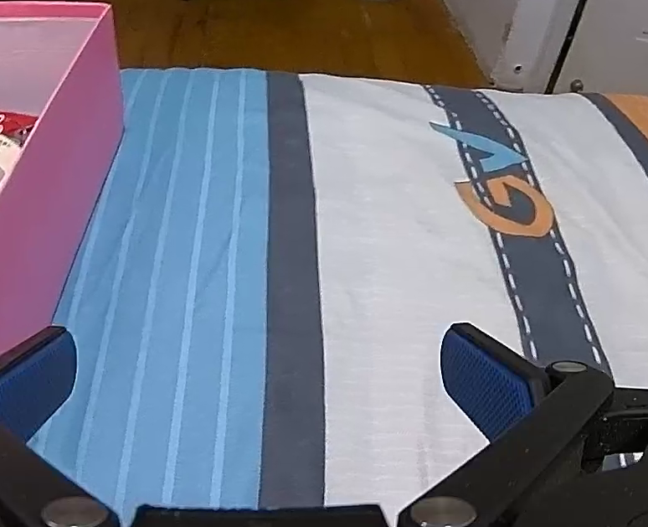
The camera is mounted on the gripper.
Compute the depth of the point at <15, 104> in camera coordinates.
Options: 28.5 inches | 18.1 inches
Answer: 18.1 inches
distance from camera to the point at <84, 28>?
Options: 16.2 inches | 23.9 inches
Answer: 16.2 inches
Am I right that the point at <140, 492> is closer to the camera than the point at <612, 312>, or not?
Options: Yes | No
Answer: Yes
Which one is closer to the lens, the point at <440, 389> or the point at <558, 284>, in this image?
Options: the point at <440, 389> | the point at <558, 284>
Answer: the point at <440, 389>
From the camera, how far is the point at <135, 105>?
Options: 31.5 inches | 19.9 inches
Answer: 19.9 inches
Estimate, in the real 3D scene, the distance from the point at <558, 284> to the point at <15, 104>.
Options: 17.5 inches | 3.8 inches | 6.3 inches | 10.5 inches
Answer: 17.5 inches
How much distance lies between the point at <84, 28> and the point at <135, 105>, point to point?
Options: 0.5 inches | 0.9 inches | 1.9 inches | 3.9 inches
Answer: 3.9 inches
